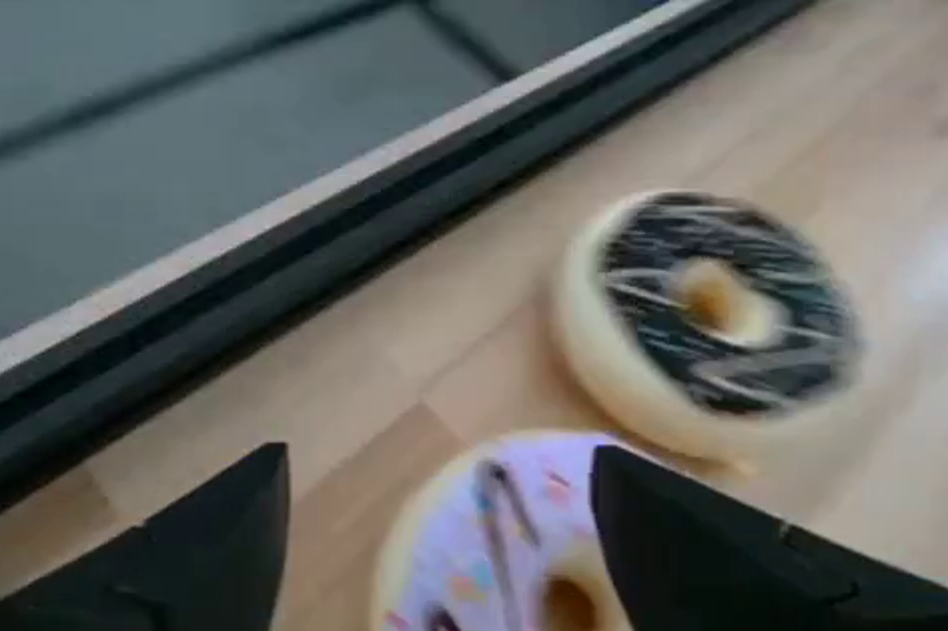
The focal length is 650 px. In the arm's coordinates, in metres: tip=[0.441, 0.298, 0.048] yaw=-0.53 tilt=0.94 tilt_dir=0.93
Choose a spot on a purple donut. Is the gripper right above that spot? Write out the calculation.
Purple donut: pixel (532, 583)
Spot straight below the gripper: (426, 516)
Offset right in the image: about 0.020 m
Offset up in the image: about -0.012 m
Image right, in the arm's axes = (cos(yaw), sin(yaw)) = (cos(-0.53), sin(-0.53)) = (0.863, -0.506)
Image up, in the arm's axes = (-sin(yaw), cos(yaw)) = (0.506, 0.863)
Move = offset right * image right + offset up * image up = 0.020 * (0.863, -0.506) + (-0.012) * (0.506, 0.863) = (0.011, -0.020) m
New position = tip + move = (0.441, 0.298) + (0.011, -0.020) = (0.452, 0.278) m
Distance to move = sqrt(0.011^2 + (-0.020)^2) = 0.023 m
Lined up (within 0.02 m)? 0.023 >= 0.02, so no
